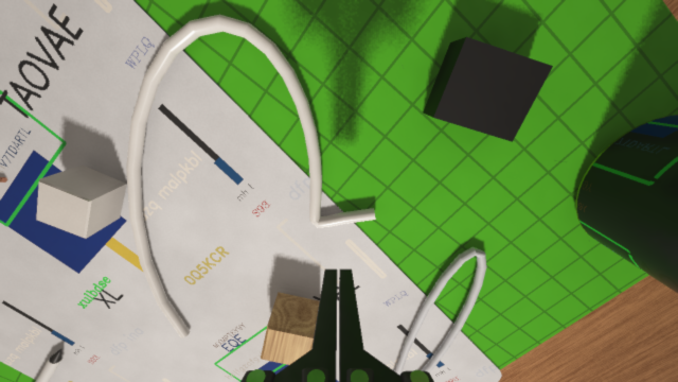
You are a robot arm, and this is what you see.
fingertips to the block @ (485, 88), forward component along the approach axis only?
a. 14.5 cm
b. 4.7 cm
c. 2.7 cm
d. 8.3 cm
c

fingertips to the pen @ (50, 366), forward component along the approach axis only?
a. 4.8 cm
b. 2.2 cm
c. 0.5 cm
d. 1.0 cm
a

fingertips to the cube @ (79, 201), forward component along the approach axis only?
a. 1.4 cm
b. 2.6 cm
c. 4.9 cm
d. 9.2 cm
b

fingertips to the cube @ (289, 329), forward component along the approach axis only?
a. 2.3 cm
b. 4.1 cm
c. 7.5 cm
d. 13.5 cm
a

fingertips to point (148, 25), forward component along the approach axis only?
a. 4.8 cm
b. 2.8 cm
a

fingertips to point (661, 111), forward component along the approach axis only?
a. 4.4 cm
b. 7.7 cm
a

